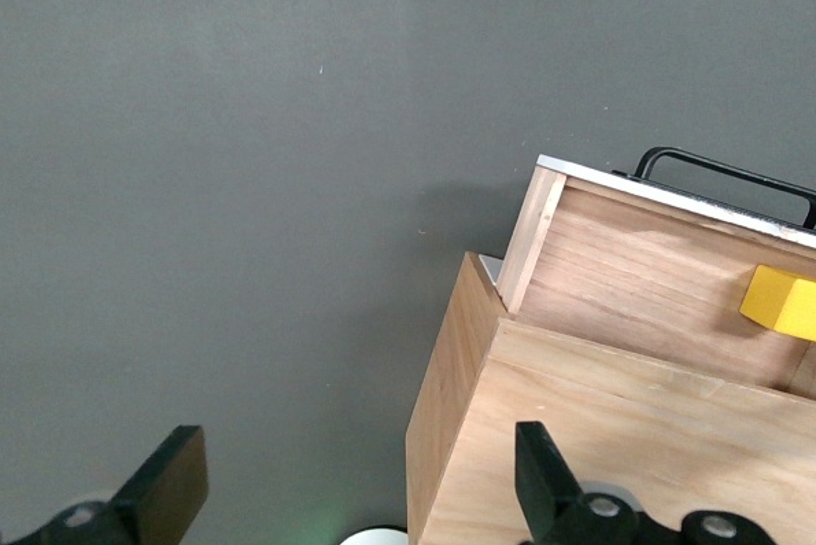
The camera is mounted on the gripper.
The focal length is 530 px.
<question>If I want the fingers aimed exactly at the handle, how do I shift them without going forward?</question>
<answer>26.5 centimeters right, 11.6 centimeters up</answer>
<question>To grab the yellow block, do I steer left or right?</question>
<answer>right</answer>
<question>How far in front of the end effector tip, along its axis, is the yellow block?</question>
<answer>28.2 centimeters</answer>
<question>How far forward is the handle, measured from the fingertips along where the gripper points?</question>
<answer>28.5 centimeters</answer>
